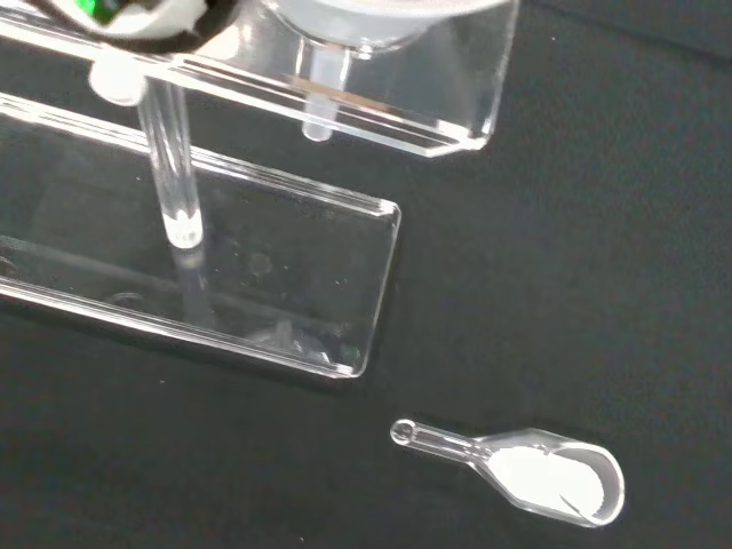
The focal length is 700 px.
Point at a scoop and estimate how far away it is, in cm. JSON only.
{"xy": [538, 471], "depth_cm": 31.9}
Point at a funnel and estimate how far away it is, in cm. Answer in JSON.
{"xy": [366, 22], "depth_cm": 14.4}
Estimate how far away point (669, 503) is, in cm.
33.2
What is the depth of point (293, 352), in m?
0.329
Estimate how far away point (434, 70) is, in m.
0.172
